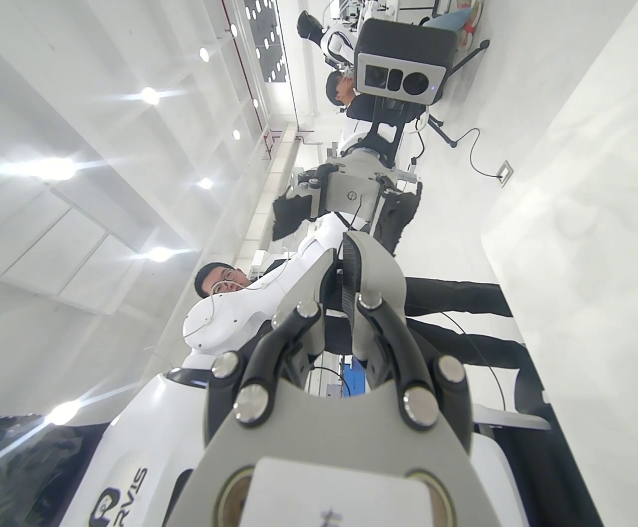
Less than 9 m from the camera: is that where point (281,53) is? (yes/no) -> Yes.
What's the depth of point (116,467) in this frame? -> 0.27 m.
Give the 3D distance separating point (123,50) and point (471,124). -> 4.38 m.
